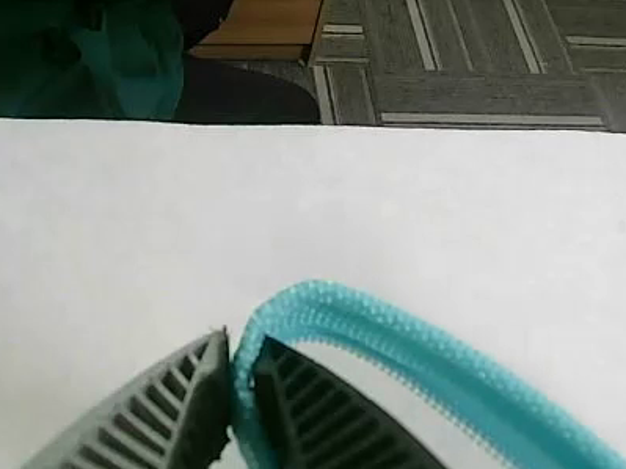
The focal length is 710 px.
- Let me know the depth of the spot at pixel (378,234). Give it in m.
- 0.342 m or so.
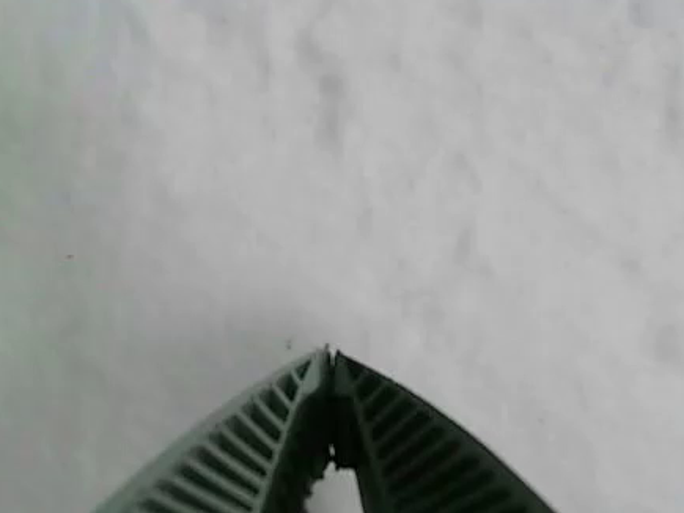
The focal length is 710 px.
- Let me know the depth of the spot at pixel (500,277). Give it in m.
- 0.129 m or so.
